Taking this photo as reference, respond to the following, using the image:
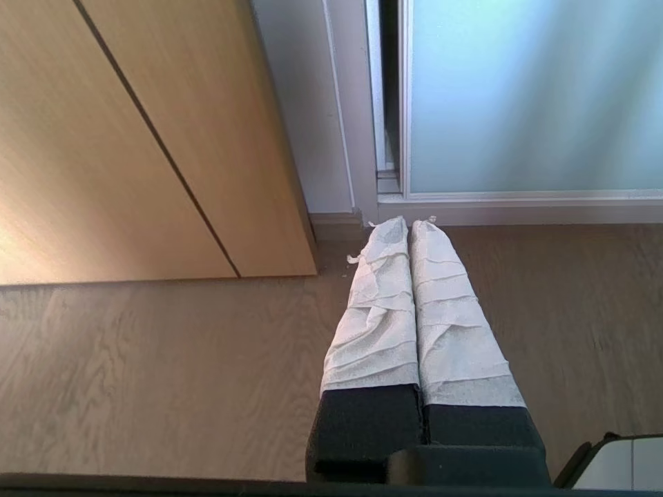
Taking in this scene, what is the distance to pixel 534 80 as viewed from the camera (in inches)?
25.56

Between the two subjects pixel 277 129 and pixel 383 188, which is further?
pixel 383 188

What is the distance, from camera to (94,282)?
920 mm

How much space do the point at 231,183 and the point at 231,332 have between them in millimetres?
304

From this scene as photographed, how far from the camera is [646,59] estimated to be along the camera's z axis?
1.983ft

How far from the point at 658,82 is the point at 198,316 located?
2.788 feet

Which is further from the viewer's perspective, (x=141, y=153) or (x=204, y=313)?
(x=204, y=313)

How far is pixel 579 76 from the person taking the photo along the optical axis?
636mm

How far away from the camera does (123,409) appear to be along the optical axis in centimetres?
77.0

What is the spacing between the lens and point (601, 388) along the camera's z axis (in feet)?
2.282

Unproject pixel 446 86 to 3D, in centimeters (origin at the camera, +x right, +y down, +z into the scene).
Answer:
(17.5, -24.6, 67.2)

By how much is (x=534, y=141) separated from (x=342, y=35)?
0.374 meters

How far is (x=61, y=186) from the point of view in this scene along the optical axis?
2.178 feet

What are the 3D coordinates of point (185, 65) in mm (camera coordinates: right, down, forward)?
(-156, -196, 494)

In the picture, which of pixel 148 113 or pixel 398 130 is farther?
pixel 398 130

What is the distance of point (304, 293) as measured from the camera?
2.804 feet

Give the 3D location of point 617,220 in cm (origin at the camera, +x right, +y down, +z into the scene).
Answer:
(57.0, -5.6, 85.3)

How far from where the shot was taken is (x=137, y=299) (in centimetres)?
88.9

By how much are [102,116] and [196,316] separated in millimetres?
414

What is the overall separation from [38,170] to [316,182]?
41.6 cm

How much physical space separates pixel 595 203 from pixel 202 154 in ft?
2.340
